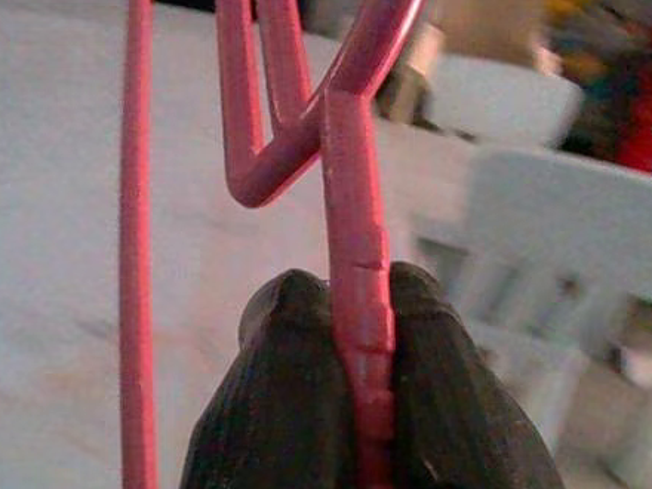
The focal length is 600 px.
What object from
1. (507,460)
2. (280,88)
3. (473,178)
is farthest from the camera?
(473,178)

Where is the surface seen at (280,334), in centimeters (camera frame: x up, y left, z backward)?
(-1.0, 0.5, -6.8)

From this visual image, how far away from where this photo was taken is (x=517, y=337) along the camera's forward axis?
1044 mm

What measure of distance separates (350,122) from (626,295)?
101.3 cm

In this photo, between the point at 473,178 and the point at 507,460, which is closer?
the point at 507,460

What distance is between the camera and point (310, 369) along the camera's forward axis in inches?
2.54

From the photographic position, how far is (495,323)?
104.5cm

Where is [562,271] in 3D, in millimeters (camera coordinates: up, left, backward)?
(-42, -366, -954)

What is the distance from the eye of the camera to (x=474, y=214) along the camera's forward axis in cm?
91.8

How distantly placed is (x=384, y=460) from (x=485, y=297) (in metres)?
0.986

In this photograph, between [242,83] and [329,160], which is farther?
[242,83]

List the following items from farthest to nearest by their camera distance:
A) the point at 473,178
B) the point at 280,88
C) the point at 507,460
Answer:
the point at 473,178 > the point at 280,88 > the point at 507,460

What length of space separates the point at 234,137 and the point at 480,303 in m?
0.971

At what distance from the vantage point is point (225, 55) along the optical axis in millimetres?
113

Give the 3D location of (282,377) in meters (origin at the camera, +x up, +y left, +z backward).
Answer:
(-0.014, 0.005, -0.063)

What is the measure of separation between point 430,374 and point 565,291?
0.998 metres

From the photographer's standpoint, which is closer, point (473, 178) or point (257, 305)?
point (257, 305)

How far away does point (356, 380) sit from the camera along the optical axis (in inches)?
2.67

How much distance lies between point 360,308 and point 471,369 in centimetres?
1.4

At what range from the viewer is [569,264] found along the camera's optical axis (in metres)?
0.941

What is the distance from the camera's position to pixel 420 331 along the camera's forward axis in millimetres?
71

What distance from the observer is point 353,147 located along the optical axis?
0.078m
